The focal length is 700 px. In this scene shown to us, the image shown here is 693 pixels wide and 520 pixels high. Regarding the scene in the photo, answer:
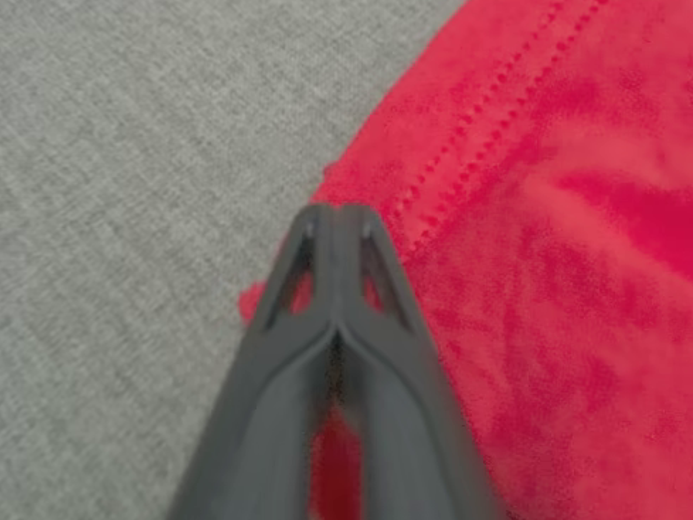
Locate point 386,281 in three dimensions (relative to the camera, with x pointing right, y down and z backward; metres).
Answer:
(0.005, 0.002, -0.088)

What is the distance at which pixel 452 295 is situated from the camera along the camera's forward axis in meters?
0.100

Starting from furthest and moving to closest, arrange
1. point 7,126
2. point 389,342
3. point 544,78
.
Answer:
point 7,126, point 544,78, point 389,342

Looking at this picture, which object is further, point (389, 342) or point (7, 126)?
point (7, 126)

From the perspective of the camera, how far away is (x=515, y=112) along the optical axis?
0.106 meters

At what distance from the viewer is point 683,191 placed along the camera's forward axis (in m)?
0.097

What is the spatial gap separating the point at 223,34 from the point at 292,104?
0.088 ft

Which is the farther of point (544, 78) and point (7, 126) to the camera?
point (7, 126)

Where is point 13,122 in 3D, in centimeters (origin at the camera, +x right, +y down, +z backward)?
(-7.0, -2.9, -14.3)

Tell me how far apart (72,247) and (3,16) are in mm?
69

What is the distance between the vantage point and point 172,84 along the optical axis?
14.7 centimetres

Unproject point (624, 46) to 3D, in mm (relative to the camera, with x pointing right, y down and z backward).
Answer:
(44, -34, -107)

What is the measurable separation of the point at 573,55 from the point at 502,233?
32 millimetres

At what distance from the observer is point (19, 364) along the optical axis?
118mm

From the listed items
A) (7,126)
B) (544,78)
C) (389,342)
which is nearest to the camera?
(389,342)

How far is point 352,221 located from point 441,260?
16 millimetres

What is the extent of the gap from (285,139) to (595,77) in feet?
0.202

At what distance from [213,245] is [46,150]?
1.67 inches

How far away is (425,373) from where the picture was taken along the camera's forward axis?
0.244 ft

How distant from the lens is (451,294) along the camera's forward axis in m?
0.100

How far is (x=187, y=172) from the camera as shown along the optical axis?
0.446ft

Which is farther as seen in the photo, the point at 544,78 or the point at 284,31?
the point at 284,31

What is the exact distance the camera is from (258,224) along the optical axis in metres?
0.130
